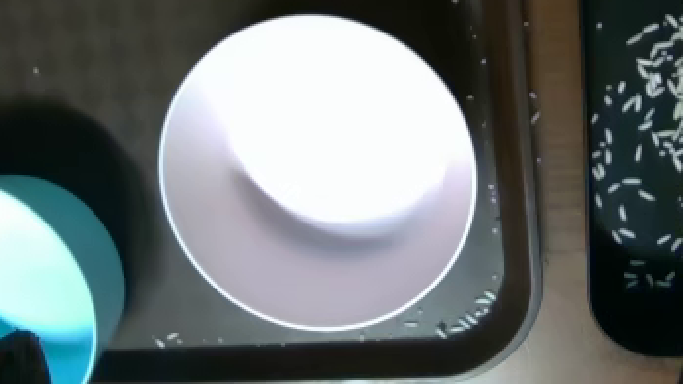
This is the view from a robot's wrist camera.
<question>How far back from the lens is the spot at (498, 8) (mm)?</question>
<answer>Somewhere near 250 millimetres.</answer>
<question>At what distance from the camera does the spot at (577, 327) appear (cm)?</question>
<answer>I'd say 28.2 centimetres.</answer>
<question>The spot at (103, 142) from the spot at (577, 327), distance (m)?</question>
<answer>About 0.231 metres apart.</answer>
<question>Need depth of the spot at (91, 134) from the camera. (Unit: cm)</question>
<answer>That's 30.0 centimetres.</answer>
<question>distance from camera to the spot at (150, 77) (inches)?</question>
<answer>I'd say 11.3 inches.</answer>
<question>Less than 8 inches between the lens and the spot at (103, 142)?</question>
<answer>No</answer>
